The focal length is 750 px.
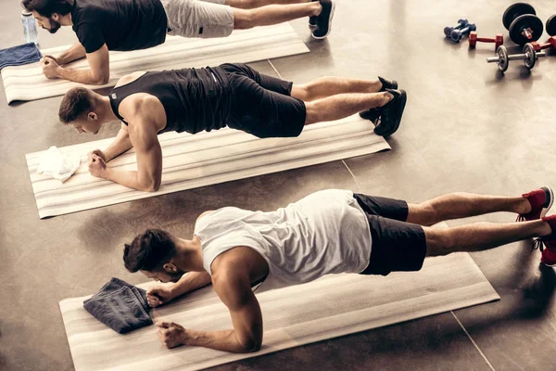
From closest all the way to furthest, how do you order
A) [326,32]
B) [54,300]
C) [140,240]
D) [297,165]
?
[140,240], [54,300], [297,165], [326,32]

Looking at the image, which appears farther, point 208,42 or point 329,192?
point 208,42

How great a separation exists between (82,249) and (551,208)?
100 inches

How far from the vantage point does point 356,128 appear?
4785mm

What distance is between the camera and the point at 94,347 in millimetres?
3488

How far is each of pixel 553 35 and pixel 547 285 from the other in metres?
2.47

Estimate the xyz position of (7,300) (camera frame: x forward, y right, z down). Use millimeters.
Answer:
(3789, -1369, 585)

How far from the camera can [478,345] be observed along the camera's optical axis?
3.40m

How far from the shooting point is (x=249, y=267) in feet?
10.2

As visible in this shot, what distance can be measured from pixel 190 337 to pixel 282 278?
509mm

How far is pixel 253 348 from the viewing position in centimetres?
333

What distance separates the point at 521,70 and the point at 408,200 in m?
1.65

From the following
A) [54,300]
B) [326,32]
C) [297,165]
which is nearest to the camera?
[54,300]

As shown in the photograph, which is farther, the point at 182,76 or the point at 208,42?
the point at 208,42

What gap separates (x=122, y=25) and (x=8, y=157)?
3.72ft

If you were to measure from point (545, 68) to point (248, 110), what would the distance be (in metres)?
2.31

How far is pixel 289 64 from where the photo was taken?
5.48m

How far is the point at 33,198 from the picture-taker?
4.45 metres

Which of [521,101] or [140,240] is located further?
[521,101]

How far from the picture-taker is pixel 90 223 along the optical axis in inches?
167

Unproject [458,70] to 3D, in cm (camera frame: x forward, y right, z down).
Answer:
(529, 128, -82)

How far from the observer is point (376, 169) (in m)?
4.47

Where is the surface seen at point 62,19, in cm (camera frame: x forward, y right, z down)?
(486, -140, -108)
